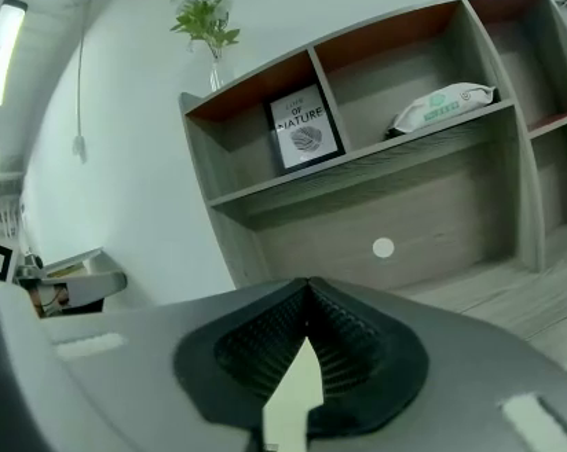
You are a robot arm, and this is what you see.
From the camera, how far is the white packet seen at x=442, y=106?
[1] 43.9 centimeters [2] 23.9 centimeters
2
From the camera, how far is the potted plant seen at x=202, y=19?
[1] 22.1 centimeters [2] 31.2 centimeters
2
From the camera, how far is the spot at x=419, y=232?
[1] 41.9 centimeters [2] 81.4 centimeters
1
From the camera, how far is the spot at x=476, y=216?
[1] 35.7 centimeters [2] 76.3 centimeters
1
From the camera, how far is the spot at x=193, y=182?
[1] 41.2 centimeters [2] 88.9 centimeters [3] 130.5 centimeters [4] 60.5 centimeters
4
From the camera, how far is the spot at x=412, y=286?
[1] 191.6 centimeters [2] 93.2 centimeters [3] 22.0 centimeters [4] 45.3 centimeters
4
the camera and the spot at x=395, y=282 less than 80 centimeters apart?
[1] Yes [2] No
1
